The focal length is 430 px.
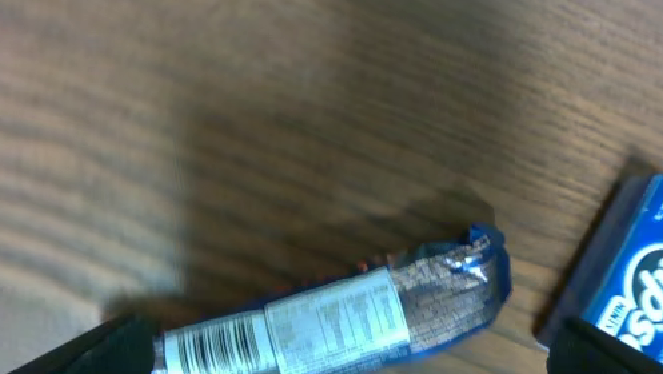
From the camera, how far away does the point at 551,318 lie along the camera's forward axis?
16.0cm

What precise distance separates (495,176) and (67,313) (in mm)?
163

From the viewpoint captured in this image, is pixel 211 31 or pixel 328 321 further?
pixel 211 31

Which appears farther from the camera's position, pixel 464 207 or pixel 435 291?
pixel 464 207

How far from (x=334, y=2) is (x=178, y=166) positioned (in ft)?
0.277

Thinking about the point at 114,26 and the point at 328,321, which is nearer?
the point at 328,321

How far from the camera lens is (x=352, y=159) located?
0.533 ft

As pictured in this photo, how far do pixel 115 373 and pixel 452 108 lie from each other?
138 mm

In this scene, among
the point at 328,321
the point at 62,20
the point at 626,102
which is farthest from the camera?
the point at 626,102

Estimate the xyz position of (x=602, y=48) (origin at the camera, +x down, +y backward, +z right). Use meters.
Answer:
(-0.058, -0.175, 0.113)

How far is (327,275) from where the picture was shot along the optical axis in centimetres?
16.0

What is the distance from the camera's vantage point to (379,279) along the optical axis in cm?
13.9

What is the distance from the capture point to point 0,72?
5.96 inches

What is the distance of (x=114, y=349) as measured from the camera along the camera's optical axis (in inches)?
3.29

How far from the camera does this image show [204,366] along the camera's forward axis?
0.420 ft

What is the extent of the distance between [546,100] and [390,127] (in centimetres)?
6.6

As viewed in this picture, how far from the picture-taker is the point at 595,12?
17.5 cm

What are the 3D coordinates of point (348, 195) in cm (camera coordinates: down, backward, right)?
(0.3, -16.2, 0.7)

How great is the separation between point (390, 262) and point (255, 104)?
74 mm

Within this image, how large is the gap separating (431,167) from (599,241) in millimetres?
70

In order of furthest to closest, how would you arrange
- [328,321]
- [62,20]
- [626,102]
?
[626,102]
[62,20]
[328,321]

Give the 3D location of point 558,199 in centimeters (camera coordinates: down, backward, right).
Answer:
(0.5, -17.0, 9.1)

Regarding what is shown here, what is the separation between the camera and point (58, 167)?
15.2 cm
